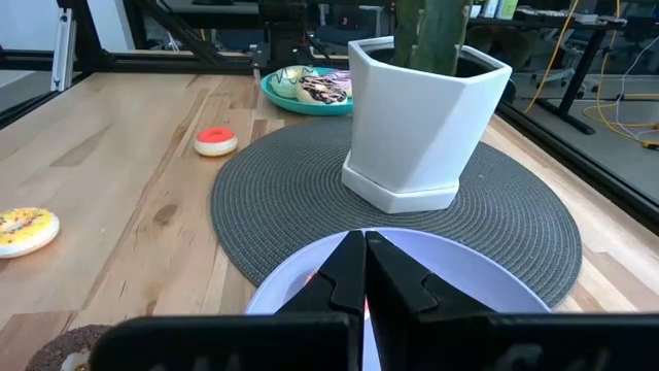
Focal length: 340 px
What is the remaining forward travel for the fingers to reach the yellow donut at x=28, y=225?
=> Estimated 5.5 inches.
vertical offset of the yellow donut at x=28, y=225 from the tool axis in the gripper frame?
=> It's 2.6 inches down in the gripper's frame.
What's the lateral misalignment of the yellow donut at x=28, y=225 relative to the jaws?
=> From here, 10.0 inches to the left.
